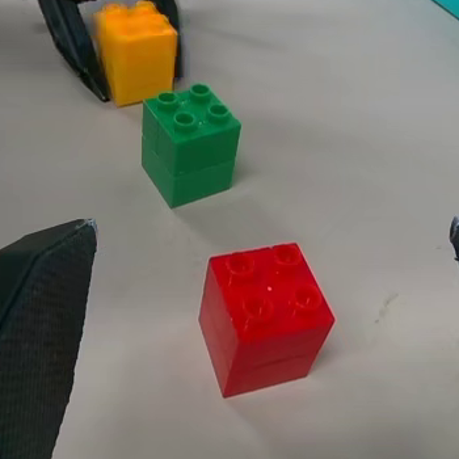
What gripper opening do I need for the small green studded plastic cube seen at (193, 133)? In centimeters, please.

4.0 cm

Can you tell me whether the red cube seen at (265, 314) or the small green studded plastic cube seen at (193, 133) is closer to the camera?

the red cube

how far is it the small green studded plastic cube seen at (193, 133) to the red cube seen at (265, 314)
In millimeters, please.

84 mm

